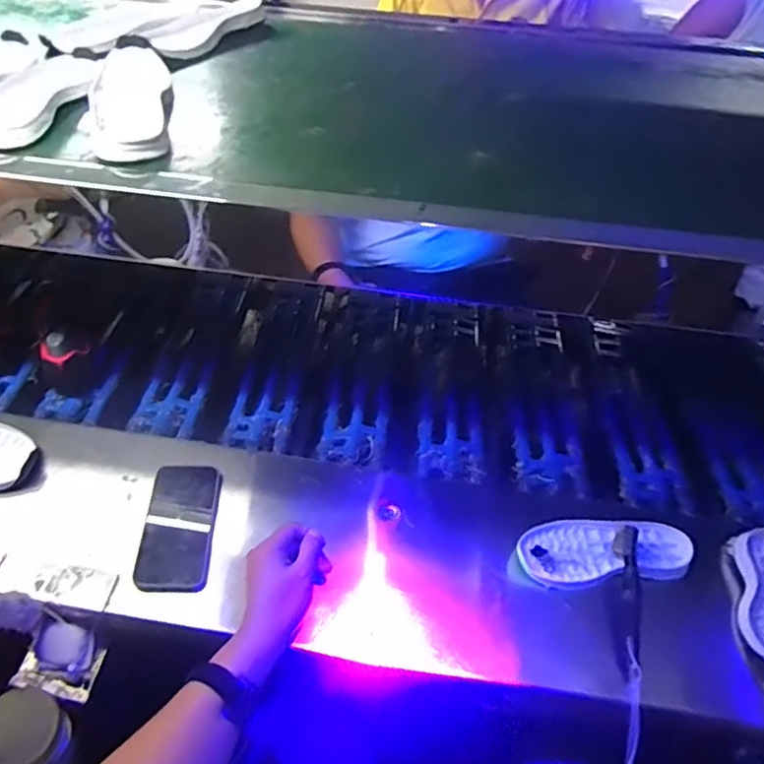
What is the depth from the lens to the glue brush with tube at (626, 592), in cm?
65.1
